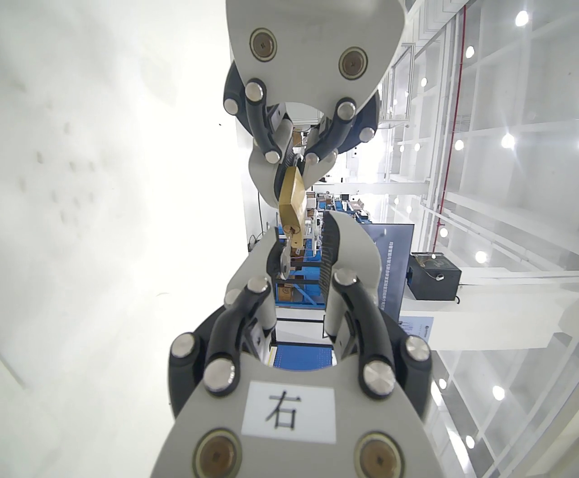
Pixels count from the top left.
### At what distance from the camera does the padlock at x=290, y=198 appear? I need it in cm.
The padlock at x=290, y=198 sits about 12 centimetres away.

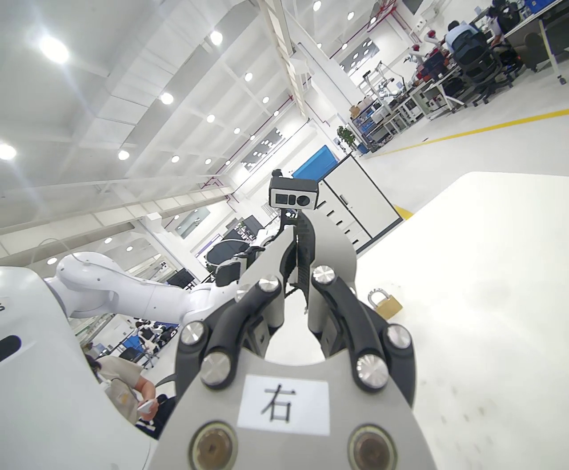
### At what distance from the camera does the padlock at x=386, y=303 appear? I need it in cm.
The padlock at x=386, y=303 sits about 40 centimetres away.

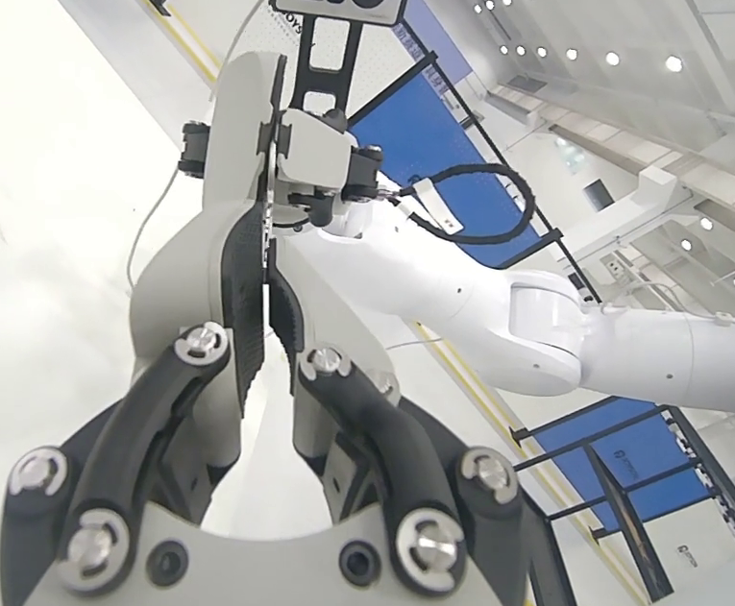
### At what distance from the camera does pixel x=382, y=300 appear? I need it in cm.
Pixel x=382, y=300 sits about 41 centimetres away.

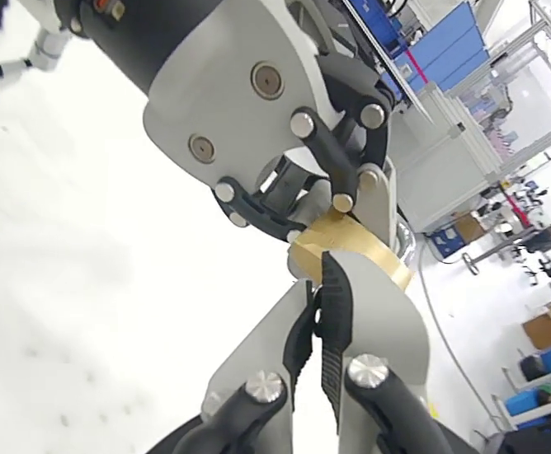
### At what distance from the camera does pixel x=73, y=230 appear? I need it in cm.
Pixel x=73, y=230 sits about 33 centimetres away.

